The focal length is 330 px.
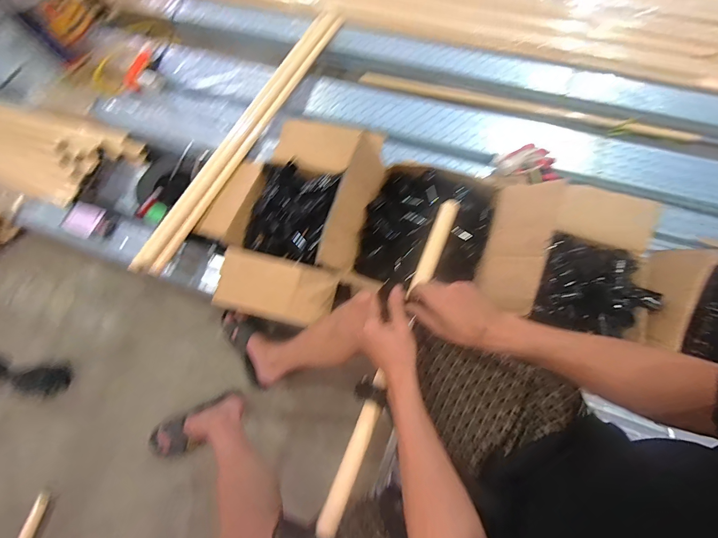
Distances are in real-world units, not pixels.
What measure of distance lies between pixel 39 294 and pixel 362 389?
117.6 cm

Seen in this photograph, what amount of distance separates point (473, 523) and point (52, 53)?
2078mm

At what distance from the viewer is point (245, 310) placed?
790 mm

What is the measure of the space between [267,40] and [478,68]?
840 mm

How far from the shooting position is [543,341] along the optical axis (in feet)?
1.346

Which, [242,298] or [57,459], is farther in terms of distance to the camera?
[57,459]

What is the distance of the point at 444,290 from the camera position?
0.456 meters

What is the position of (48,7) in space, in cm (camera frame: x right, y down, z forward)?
(-126.7, -107.0, 133.9)

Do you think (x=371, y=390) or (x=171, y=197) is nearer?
(x=371, y=390)

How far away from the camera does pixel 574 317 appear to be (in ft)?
2.494

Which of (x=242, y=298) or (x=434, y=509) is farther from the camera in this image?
(x=242, y=298)

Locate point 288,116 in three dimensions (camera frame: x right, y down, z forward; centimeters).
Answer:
(-25.3, -54.4, 117.0)

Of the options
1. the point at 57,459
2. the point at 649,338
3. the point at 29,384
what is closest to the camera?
the point at 649,338

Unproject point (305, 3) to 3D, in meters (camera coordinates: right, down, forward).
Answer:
(-0.220, -1.092, 1.346)

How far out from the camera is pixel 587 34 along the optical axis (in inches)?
46.93

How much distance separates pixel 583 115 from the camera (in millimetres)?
1165

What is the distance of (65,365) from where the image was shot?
0.939m

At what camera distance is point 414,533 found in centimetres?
33.9

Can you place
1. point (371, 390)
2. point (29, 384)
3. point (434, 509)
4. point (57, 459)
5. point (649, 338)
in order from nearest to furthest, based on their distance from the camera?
point (434, 509) < point (371, 390) < point (649, 338) < point (29, 384) < point (57, 459)

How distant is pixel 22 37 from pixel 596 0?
7.623 ft

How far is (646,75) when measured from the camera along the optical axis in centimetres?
113.5

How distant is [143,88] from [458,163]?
3.896 ft

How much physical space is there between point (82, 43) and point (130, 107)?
457 millimetres
